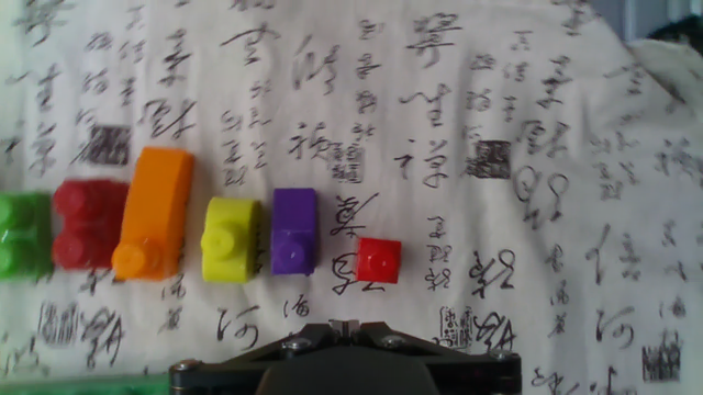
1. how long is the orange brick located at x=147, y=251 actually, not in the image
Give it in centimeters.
about 9.6 centimetres
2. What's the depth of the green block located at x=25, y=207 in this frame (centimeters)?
about 35.3 centimetres
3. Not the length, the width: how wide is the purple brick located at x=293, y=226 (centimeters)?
about 3.1 centimetres
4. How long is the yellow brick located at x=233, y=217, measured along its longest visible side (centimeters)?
about 5.9 centimetres
